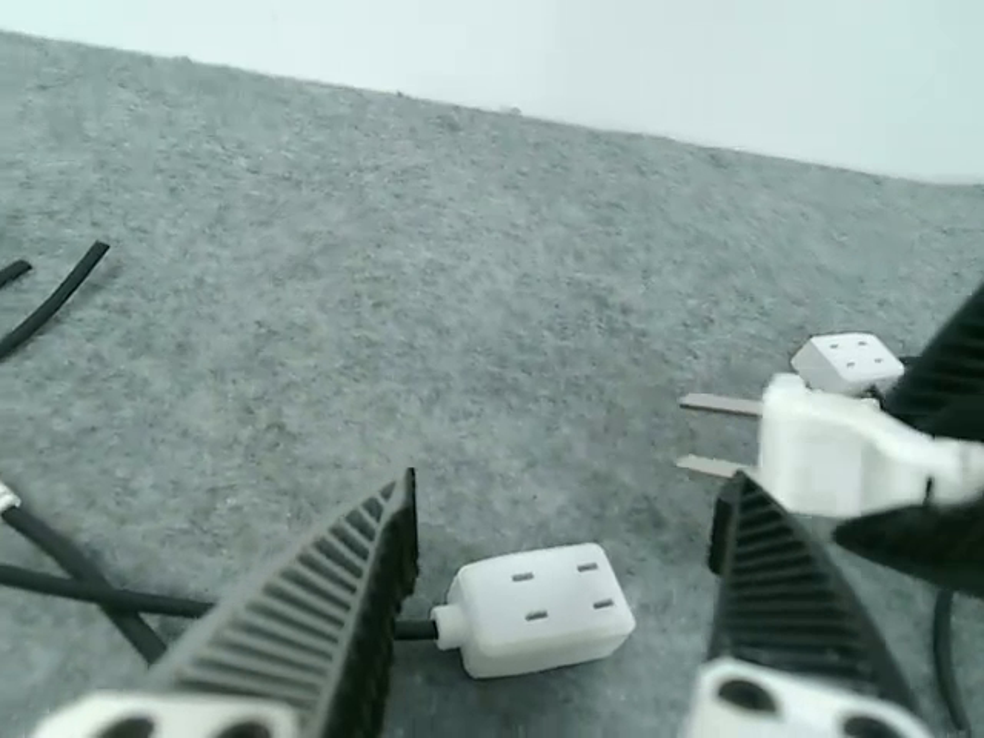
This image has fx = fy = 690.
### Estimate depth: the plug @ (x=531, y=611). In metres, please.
0.193

